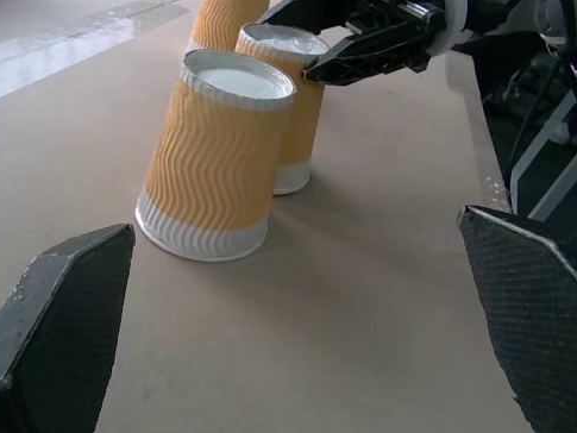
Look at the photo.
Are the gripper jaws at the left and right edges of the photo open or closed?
Open, with a wide gap

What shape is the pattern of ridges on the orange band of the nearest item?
Wavy lines

Which of the free cup @ (219, 156) or the point @ (303, 119) is the shorter distance from the camera?
the free cup

What is the depth value of pixel (157, 271)?
~210 millimeters

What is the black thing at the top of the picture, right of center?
It is another robotic gripper, reaching in over the table.

